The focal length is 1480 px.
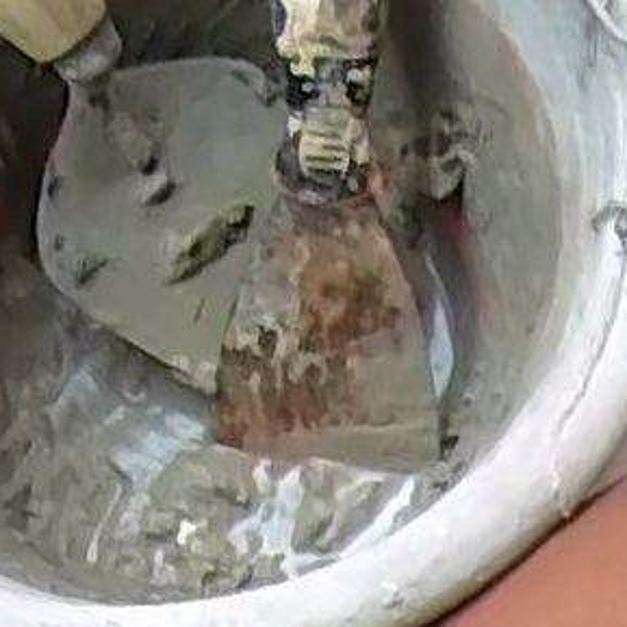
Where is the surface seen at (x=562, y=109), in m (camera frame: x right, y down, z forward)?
(0.064, -0.053, 0.380)

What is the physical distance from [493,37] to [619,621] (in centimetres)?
17.7

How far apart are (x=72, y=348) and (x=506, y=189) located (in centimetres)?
15.6

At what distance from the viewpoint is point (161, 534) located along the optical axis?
46.0cm

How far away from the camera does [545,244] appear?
0.390 metres

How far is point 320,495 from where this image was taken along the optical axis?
1.512ft

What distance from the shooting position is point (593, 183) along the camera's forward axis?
352 millimetres

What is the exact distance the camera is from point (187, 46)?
46.9cm

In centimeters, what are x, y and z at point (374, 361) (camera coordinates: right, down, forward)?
(1.9, 1.5, 44.8)

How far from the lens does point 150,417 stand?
18.80 inches

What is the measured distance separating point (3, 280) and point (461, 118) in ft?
0.523

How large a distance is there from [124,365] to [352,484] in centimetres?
8.5

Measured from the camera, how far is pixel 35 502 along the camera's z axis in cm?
46.9

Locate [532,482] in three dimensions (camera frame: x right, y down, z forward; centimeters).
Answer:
(4.6, 3.6, 30.7)

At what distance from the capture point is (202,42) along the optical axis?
468mm

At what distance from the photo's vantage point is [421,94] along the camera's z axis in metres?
0.447

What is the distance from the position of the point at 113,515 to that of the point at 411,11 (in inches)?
7.07
